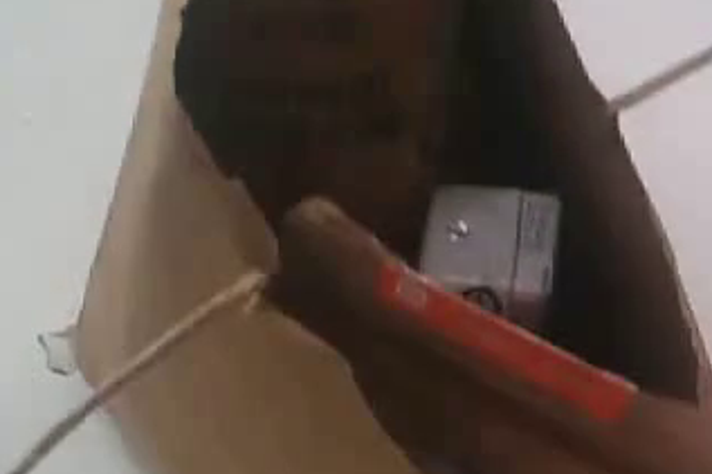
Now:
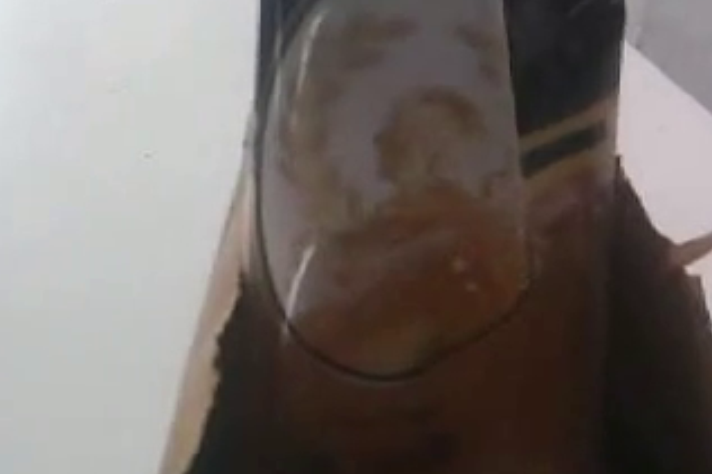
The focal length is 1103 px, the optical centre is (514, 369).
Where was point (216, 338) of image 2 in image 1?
out of view
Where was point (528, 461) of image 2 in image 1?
[408, 40]
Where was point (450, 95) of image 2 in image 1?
out of view
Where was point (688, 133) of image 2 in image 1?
out of view
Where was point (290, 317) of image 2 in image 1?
out of view
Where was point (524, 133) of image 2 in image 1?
out of view
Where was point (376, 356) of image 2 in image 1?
out of view
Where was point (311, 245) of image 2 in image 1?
out of view
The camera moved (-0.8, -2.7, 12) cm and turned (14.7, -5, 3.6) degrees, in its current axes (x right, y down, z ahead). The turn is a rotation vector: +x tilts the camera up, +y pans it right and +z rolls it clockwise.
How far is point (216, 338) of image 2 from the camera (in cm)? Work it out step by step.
Same point in image 1: out of view, so can't triangulate
Estimated depth ≈ 17.8 cm
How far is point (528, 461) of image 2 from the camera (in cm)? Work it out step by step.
Same point in image 1: (408, 40)
Lens distortion: small
Without the rotation = (408, 40) rotated by (-14.7, 5, -3.6) degrees = (497, 337)
Shift in y = 337 − 461 = -124 px
Pixels from centre = 337 − 369 = -32 px
Depth = (focal length × move down − pixels from centre × move ahead) ÷ shift = (1103 × (-2.7) − (-32) × 12) ÷ (-124) = (-2978.1 − (-384)) ÷ (-124) = -2594.1 ÷ (-124) = 20.9 cm
